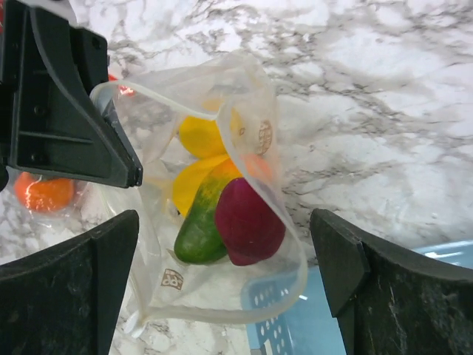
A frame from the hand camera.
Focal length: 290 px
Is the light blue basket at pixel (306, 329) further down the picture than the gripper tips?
Yes.

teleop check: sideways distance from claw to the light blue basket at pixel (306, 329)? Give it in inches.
It comes to 3.4 in right.

